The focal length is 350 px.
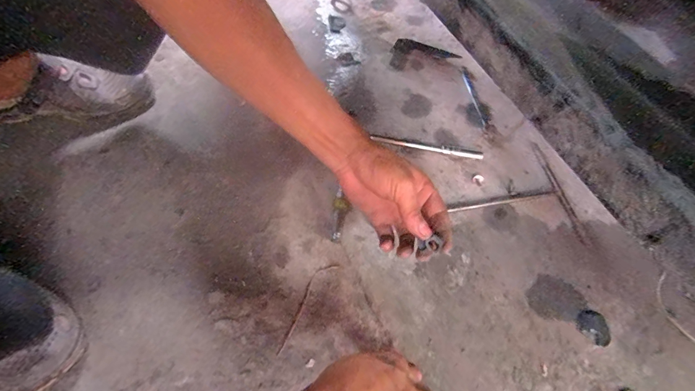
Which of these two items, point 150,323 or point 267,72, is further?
point 150,323

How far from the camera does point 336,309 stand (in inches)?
17.29

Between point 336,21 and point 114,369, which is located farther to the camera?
point 336,21

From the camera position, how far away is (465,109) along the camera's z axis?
1.943 feet

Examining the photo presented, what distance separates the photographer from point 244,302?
17.29 inches

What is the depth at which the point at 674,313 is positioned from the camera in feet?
1.470

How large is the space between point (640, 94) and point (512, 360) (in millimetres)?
348

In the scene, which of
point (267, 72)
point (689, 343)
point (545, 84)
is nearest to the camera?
point (545, 84)

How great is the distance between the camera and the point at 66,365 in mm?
385

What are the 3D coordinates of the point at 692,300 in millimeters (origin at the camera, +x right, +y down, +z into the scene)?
(439, 134, 441)

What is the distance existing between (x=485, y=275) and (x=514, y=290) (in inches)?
1.57

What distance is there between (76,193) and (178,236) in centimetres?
18.6

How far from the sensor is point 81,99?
0.544 m

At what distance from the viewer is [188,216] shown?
49.6cm

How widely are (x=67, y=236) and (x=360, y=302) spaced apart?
16.36 inches

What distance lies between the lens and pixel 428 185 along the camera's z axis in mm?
382

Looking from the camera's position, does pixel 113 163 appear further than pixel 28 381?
Yes

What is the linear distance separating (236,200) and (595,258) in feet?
1.675

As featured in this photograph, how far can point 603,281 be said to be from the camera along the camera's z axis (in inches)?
18.15

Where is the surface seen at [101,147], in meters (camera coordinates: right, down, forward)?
(-0.392, -0.076, 0.552)

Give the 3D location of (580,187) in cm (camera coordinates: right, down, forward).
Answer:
(34.7, -1.2, 51.6)

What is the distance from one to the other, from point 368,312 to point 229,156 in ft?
1.054

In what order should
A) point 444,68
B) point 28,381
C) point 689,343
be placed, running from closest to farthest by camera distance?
point 28,381 → point 689,343 → point 444,68
